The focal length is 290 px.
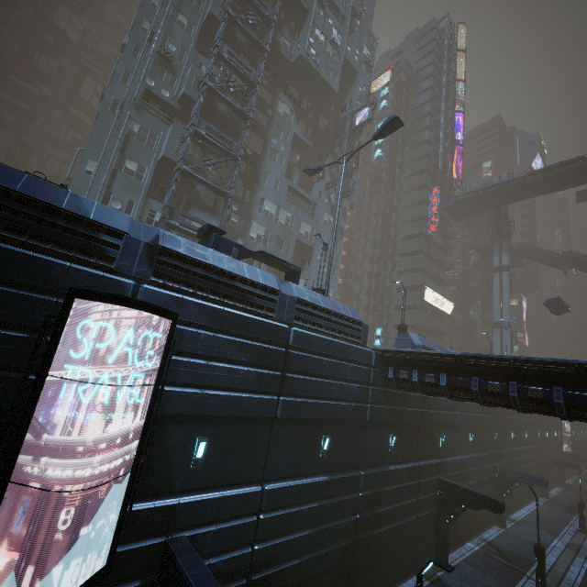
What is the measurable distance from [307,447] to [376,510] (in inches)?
250

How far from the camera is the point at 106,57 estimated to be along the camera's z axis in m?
50.3

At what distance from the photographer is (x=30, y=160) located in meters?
43.3

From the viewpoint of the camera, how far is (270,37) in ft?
93.1

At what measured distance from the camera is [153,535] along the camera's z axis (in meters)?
8.49

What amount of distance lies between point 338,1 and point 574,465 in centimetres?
6338

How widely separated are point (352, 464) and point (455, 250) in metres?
64.3

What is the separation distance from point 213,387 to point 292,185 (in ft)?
90.0

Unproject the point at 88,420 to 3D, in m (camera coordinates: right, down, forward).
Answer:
(-5.39, 3.34, 7.72)

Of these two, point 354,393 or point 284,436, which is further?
point 354,393

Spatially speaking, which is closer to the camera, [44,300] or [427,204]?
[44,300]

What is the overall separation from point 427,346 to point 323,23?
37.9m

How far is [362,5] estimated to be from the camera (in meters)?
45.7

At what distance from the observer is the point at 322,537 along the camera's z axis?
12438 millimetres

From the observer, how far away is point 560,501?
119ft

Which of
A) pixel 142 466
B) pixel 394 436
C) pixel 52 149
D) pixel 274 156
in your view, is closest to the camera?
pixel 142 466

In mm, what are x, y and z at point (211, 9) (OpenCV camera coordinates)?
(-7237, -25026, 25875)

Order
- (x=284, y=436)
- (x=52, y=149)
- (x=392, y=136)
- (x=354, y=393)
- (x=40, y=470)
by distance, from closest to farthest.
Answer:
(x=40, y=470) < (x=284, y=436) < (x=354, y=393) < (x=52, y=149) < (x=392, y=136)

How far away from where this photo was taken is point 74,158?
24422 millimetres

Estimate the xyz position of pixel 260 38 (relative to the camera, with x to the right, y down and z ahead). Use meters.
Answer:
(-3.12, -24.49, 28.14)

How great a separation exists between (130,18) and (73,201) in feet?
245

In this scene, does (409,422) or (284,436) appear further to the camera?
(409,422)

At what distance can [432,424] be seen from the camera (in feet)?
65.8
